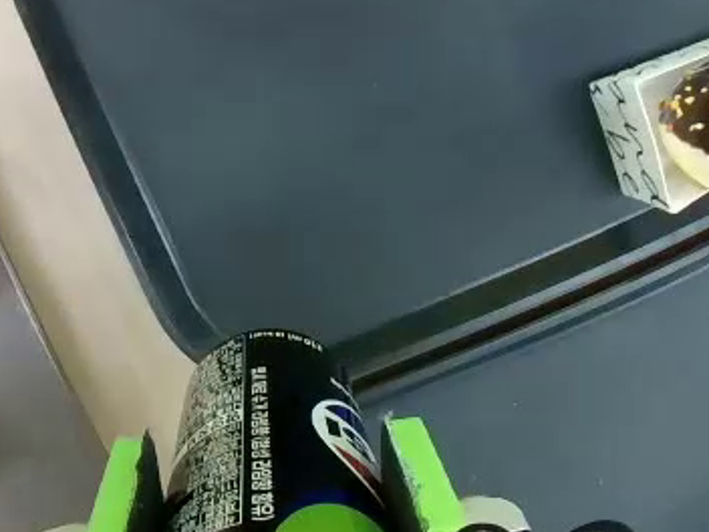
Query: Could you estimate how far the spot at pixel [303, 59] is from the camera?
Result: About 11.4 in from the camera.
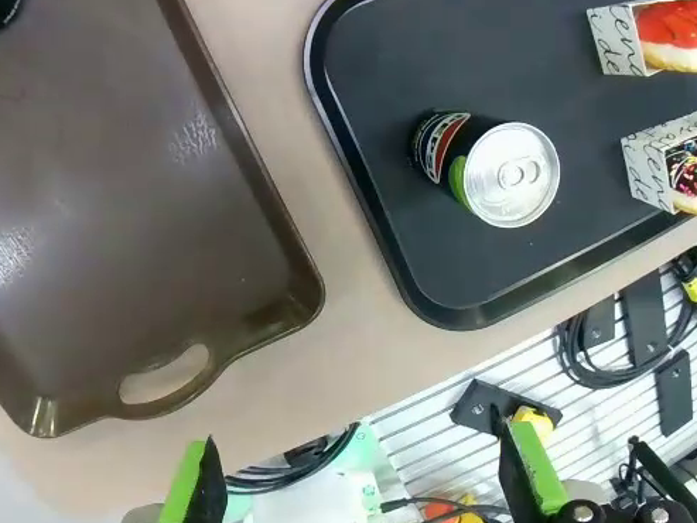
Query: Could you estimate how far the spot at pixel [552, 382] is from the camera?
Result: About 24.4 in from the camera.
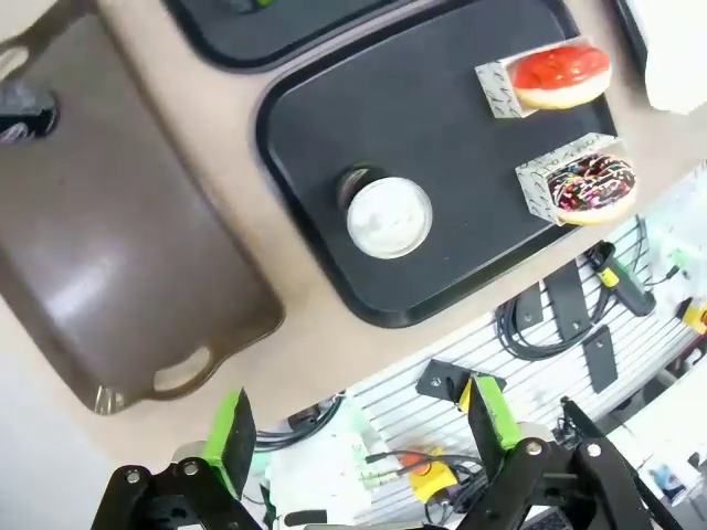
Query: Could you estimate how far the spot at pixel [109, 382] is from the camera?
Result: About 15.4 in from the camera.
